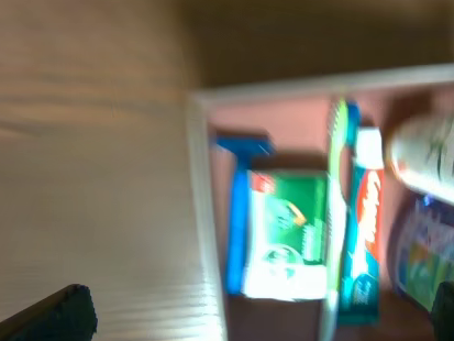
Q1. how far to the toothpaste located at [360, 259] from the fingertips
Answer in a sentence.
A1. The toothpaste located at [360, 259] is located 19 cm from the end effector's fingertips.

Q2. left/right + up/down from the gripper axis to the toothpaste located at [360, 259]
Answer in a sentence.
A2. To center the toothpaste located at [360, 259] on the tool axis, the gripper moves 8 cm right and 10 cm down.

